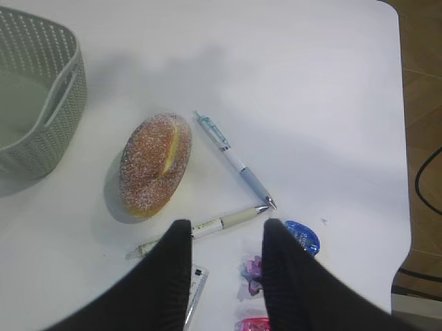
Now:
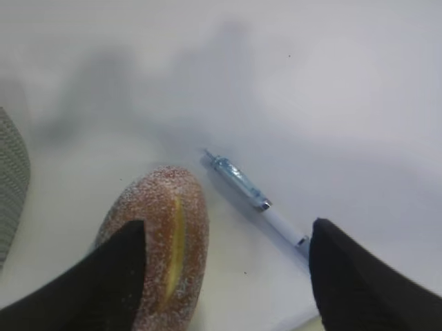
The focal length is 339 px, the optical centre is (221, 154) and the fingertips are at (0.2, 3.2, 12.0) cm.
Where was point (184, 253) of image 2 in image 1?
[176, 151]
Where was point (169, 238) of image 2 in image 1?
[169, 143]
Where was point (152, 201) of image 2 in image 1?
[163, 124]
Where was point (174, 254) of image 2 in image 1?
[170, 152]
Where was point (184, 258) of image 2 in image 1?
[176, 154]
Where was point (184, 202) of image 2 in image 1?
[180, 128]
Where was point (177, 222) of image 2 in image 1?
[174, 136]
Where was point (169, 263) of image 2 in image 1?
[167, 156]
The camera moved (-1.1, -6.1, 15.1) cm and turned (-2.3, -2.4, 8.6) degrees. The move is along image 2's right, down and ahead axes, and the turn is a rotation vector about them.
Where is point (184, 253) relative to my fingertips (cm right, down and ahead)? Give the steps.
In image 1: (176, 151)
Lens distortion: small
With the camera's turn undone = (176, 151) rotated by (2.3, 2.4, -8.6) degrees = (189, 143)
Parallax in y = 143 − 253 = -110 px
Pixels from centre = 143 − 154 = -11 px
Depth = (focal length × move down − pixels from centre × move ahead) / parallax = (339 × (-6.1) − (-11) × 15.1) / (-110) = (-2067.9 − (-166.1)) / (-110) = -1901.8 / (-110) = 17.3 cm
Right of the camera = (x − centre x) × depth / focal length = (184 − 221) × 17.3 / 339 = -1.9 cm
Down from the camera = (y − centre y) × depth / focal length = (253 − 154) × 17.3 / 339 = 5.1 cm
Offset = (right, down, depth) − fingertips = (-1.9, 5.1, 17.3) − (0.2, 3.2, 12.0) = (-2.1, 1.9, 5.3) cm
Between the fingers? no
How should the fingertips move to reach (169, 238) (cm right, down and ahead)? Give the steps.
In image 1: (169, 143)
Lens distortion: small
With the camera's turn undone = (169, 143) rotated by (2.3, 2.4, -8.6) degrees = (181, 136)
Parallax in y = 136 − 238 = -102 px
Pixels from centre = 136 − 154 = -18 px
Depth = (focal length × move down − pixels from centre × move ahead) / parallax = (339 × (-6.1) − (-18) × 15.1) / (-102) = (-2067.9 − (-271.8)) / (-102) = -1796.1 / (-102) = 17.6 cm
Right of the camera = (x − centre x) × depth / focal length = (169 − 221) × 17.6 / 339 = -2.7 cm
Down from the camera = (y − centre y) × depth / focal length = (238 − 154) × 17.6 / 339 = 4.4 cm
Offset = (right, down, depth) − fingertips = (-2.7, 4.4, 17.6) − (0.2, 3.2, 12.0) = (-2.9, 1.2, 5.6) cm
Between the fingers? no
